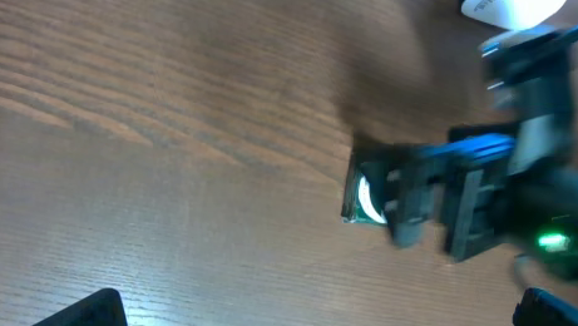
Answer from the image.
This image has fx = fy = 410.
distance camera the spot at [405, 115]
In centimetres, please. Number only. 38.8
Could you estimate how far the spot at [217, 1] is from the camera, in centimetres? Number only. 35.8
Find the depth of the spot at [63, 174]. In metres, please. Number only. 0.324
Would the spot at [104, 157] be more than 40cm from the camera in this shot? no
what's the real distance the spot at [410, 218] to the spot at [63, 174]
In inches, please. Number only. 10.3
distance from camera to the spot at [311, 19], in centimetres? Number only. 37.5
